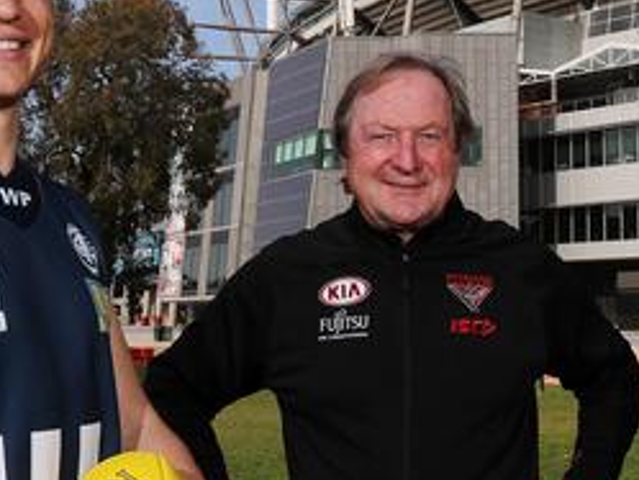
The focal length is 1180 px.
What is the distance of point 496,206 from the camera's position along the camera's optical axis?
66720mm

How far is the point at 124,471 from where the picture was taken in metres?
2.50

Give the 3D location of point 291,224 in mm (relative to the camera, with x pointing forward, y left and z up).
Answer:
(73308, 1701, 952)

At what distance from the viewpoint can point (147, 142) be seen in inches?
1738

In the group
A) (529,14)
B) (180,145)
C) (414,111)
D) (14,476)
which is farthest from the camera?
(529,14)

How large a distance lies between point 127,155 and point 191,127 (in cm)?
271

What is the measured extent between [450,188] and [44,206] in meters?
1.43

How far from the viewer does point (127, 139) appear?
43.3m

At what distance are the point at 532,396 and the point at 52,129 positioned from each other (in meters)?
41.0

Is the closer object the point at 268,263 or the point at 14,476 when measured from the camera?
the point at 14,476

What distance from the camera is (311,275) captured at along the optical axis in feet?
12.9

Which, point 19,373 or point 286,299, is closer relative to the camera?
point 19,373

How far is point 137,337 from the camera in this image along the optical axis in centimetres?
6299

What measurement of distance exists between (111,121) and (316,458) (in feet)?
131

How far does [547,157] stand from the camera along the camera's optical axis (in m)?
72.0

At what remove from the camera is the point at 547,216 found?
72.5 meters

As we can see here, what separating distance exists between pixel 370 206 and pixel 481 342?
1.84ft

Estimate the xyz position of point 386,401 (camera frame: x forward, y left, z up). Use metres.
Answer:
(3.69, -0.21, -0.51)

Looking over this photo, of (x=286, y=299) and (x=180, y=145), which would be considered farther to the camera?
(x=180, y=145)

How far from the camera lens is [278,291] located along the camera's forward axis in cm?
397

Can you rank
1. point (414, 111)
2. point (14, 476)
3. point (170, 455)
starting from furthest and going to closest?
point (414, 111) → point (170, 455) → point (14, 476)

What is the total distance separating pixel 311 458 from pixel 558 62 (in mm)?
77200

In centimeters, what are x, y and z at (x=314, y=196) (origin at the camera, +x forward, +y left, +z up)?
(7113, 27, 262)
